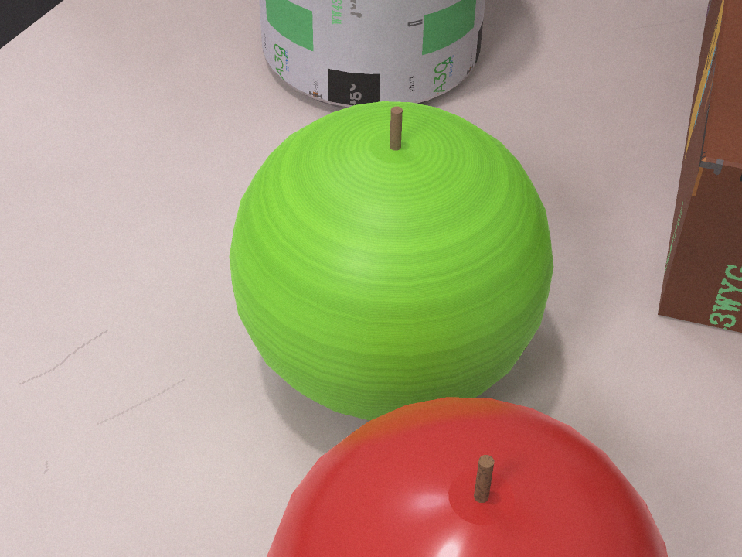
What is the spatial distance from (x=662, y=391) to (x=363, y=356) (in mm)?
92

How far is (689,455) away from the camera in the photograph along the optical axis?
11.35 inches

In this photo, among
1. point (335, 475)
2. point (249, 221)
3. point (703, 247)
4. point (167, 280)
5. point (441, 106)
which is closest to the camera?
point (335, 475)

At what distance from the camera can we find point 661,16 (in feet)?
1.374

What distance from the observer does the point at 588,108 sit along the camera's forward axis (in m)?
0.382

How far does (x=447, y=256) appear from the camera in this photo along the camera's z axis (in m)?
0.247

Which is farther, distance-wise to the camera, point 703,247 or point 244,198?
point 703,247

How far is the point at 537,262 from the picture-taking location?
262 millimetres

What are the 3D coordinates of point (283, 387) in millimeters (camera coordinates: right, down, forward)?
(-22, 28, 301)

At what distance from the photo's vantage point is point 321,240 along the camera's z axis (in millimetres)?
249

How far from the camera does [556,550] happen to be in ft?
0.628

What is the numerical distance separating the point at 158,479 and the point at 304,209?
0.256ft

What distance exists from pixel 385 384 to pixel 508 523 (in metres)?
0.069

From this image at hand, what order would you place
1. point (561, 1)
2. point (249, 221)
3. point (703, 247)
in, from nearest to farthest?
point (249, 221) < point (703, 247) < point (561, 1)

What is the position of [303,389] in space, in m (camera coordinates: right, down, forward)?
(-0.016, 0.026, 0.271)

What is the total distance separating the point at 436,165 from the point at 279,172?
0.117ft

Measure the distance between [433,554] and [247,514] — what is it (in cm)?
9.4

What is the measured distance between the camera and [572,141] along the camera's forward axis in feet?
1.215

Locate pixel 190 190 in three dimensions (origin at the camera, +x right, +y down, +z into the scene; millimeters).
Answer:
(-54, -26, 352)

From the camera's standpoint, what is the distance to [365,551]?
19.4cm

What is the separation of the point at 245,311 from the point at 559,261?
0.344 feet

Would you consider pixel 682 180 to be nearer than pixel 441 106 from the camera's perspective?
Yes
